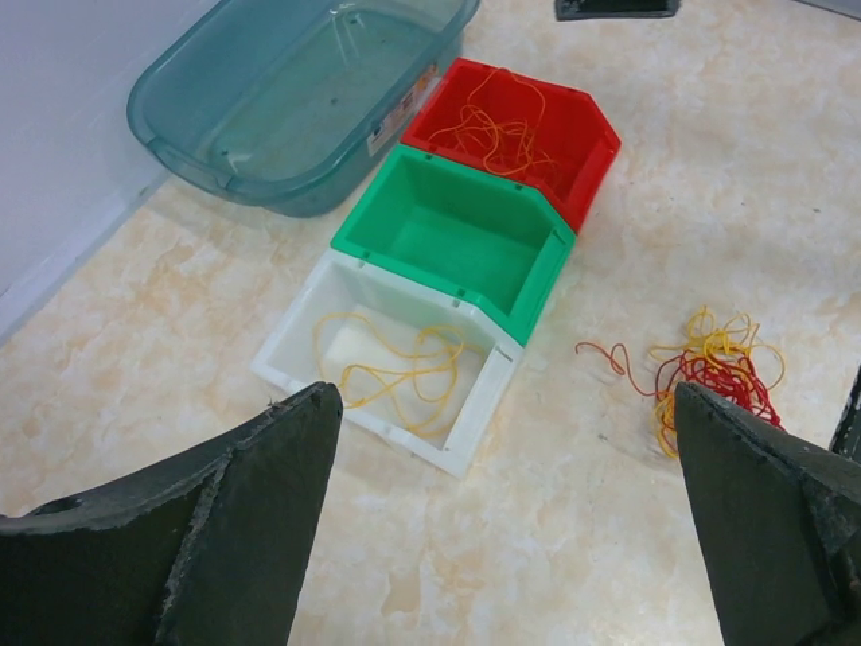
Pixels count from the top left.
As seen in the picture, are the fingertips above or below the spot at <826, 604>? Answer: The fingertips appear above the spot at <826, 604> in the picture.
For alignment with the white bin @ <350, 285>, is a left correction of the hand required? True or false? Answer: True
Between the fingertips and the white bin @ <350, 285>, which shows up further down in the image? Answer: In the image, the fingertips appear further down.
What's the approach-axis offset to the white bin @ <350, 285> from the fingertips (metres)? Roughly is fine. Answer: In the pointing direction, the distance still to close between the jaws and the white bin @ <350, 285> is 0.27 metres.
